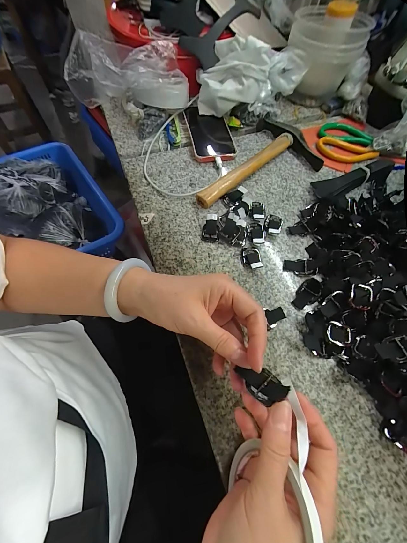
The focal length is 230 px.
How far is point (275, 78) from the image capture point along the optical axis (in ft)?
1.431

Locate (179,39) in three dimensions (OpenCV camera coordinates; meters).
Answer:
(-0.043, -0.418, 0.430)

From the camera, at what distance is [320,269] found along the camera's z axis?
301mm

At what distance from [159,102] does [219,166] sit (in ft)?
0.502

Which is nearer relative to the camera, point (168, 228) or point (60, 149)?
point (168, 228)

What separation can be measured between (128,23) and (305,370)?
719 mm

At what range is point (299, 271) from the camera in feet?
1.009

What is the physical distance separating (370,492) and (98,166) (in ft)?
5.681

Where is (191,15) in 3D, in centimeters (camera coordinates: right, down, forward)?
(-2.1, -48.2, 44.9)

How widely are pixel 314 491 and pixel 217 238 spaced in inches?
10.65

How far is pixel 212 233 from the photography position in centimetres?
33.2

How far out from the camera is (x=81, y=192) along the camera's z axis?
71.5 centimetres

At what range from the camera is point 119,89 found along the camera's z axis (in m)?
0.393

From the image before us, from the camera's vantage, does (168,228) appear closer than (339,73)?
Yes

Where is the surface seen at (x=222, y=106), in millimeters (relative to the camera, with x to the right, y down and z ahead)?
(34, -294, 420)

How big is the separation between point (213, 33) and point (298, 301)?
1.630ft

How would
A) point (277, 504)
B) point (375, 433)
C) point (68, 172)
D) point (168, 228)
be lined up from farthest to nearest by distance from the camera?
point (68, 172), point (168, 228), point (375, 433), point (277, 504)

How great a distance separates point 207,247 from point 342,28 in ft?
1.527

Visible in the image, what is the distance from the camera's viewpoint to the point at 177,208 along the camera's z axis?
0.355 m

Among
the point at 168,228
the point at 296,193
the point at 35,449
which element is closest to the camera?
the point at 35,449

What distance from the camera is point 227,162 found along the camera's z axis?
40.7cm

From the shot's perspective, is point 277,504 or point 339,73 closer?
point 277,504

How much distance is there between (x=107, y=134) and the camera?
118.3 centimetres
